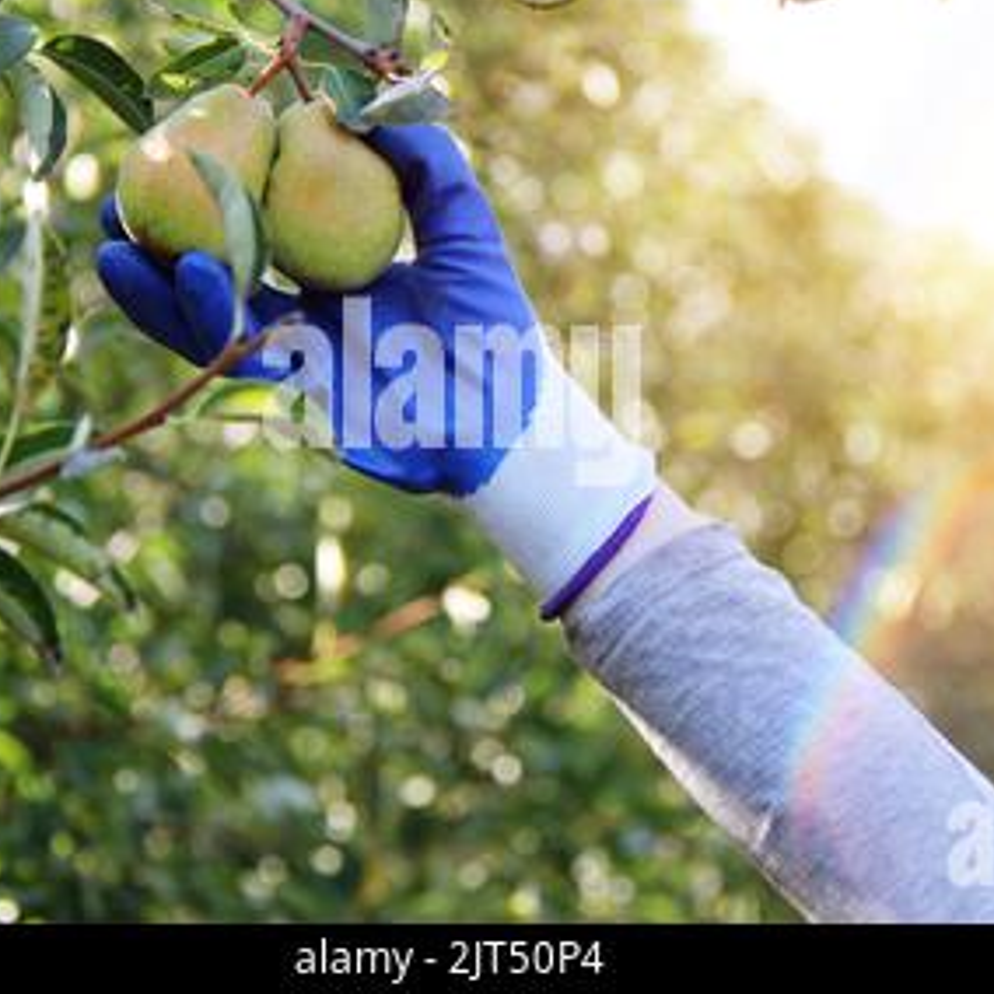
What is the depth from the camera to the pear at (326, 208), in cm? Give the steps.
Edge pixels: (325, 101), (325, 291)
Real size parallel to the image plane ≈ 8.6 cm
Apparent size = 291 - 101 = 190 px
Focal length ≈ 4590 px
Distance from the camera = focal length × real size / apparent size = 4590 × 8.6 / 190 = 207.8 cm
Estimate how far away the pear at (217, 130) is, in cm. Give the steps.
Edge pixels: (219, 84), (219, 258)
Real size parallel to the image plane ≈ 7.8 cm
Apparent size = 258 - 84 = 174 px
Distance from the camera = focal length × real size / apparent size = 4590 × 7.8 / 174 = 205.8 cm
